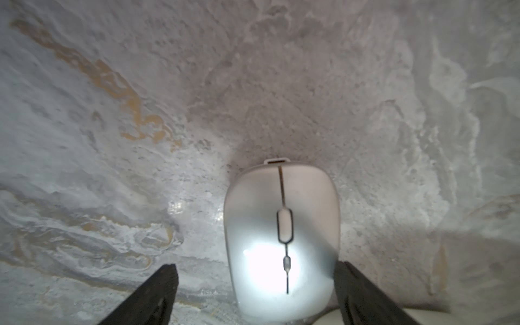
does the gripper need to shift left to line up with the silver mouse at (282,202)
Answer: no
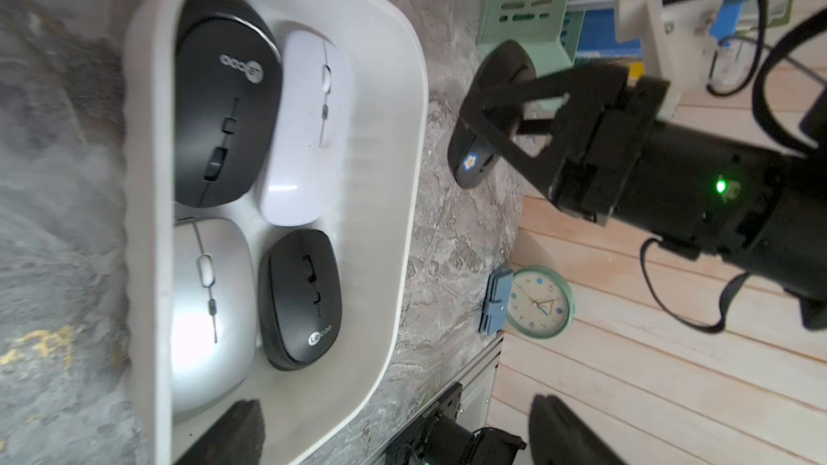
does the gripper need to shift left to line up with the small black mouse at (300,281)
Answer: yes
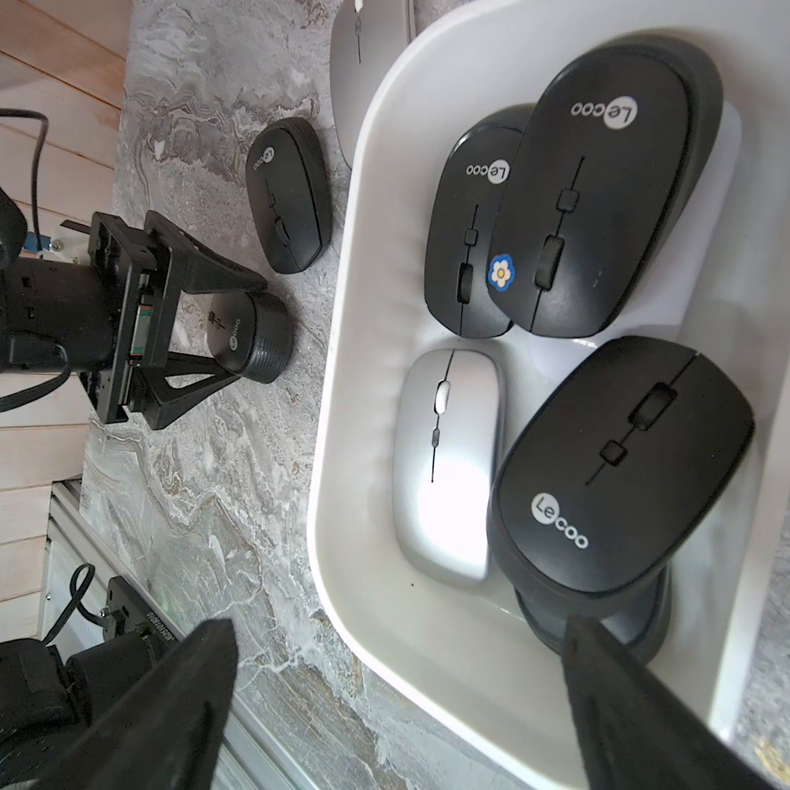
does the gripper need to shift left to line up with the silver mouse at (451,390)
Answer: no
